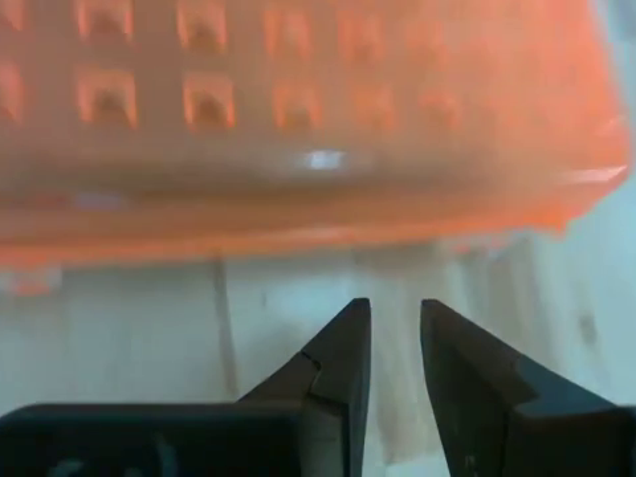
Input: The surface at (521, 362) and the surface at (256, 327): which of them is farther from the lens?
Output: The surface at (256, 327)
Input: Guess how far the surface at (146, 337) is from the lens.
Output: 13.3cm
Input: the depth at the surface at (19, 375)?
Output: 12.2cm
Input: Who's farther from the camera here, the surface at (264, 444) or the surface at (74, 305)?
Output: The surface at (74, 305)
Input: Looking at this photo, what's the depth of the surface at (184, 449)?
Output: 3.7cm
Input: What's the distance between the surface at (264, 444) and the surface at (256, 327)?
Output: 10.4cm
